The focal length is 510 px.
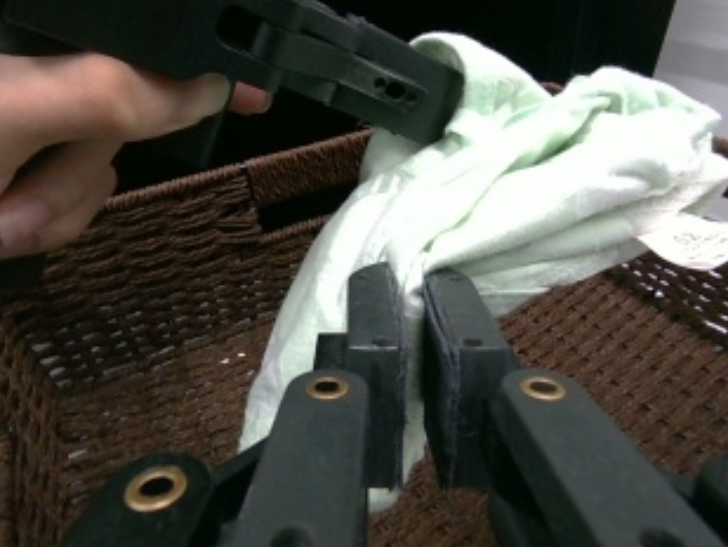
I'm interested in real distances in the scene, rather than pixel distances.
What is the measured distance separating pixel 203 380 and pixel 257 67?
235 millimetres

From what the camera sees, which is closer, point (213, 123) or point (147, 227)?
point (213, 123)

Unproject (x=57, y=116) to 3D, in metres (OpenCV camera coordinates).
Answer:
(-0.062, -0.032, 0.103)

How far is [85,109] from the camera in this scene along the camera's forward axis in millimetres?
103

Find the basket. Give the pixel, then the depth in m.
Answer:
(100,345), 0.298 m

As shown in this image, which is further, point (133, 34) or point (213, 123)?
point (213, 123)

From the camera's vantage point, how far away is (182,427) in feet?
0.92

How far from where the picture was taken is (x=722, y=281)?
0.30 metres

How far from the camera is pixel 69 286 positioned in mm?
271

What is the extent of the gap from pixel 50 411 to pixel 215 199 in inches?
5.68

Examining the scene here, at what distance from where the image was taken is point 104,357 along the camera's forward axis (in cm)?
30.2

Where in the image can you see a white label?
(712, 241)

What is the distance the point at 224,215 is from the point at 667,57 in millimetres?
1440

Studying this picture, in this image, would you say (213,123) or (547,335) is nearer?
(213,123)

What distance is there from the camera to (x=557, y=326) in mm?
331

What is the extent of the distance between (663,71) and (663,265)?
1.28 m

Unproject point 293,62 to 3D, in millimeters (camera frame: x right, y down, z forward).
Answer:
(-16, -47, 114)

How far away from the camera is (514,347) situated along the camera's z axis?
1.046ft

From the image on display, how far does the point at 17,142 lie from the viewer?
106mm
